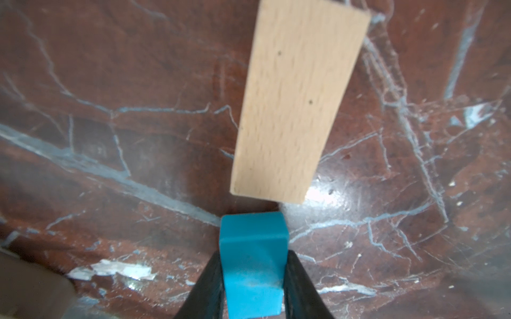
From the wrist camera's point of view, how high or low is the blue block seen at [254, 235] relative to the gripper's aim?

Up 2.6 cm.

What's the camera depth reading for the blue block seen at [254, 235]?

7.7 cm.

